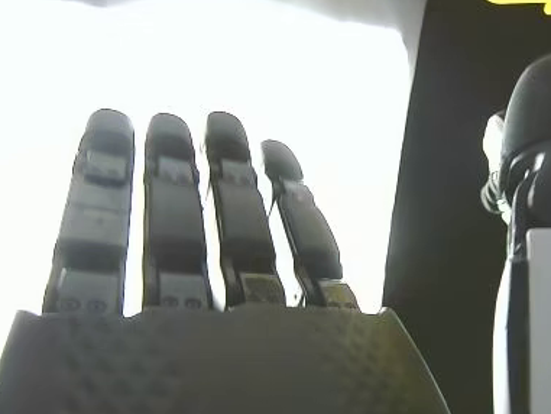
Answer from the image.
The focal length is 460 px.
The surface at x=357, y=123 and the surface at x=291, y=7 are 5.2 inches apart.
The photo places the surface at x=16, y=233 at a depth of 14.0 inches.
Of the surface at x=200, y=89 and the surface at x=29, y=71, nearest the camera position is the surface at x=29, y=71.
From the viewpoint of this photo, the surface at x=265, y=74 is 17.6 inches away.
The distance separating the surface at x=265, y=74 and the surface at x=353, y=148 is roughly 5.1 inches.
